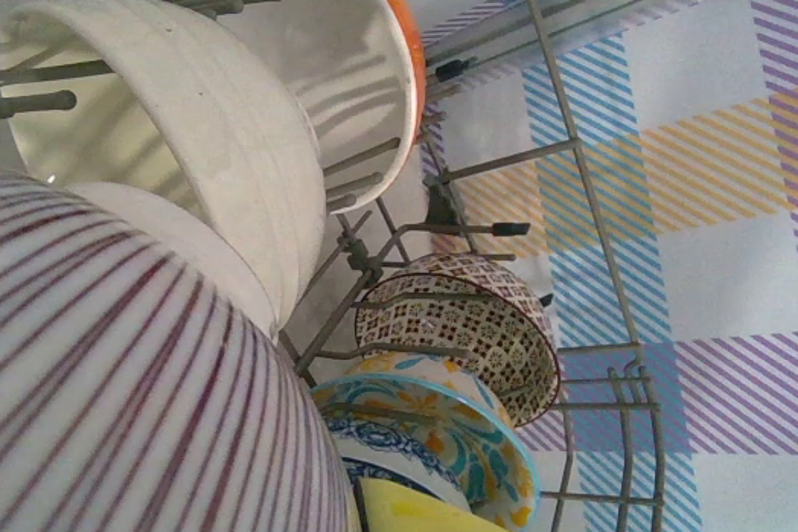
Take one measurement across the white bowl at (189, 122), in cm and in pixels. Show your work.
Physical span ≈ 10.1 cm
Edges: (5, 27), (324, 219)
Apparent span = √((324 - 5)² + (219 - 27)²) = 372 px
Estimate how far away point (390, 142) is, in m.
0.25
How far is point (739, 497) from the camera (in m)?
0.45
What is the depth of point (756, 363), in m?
0.44
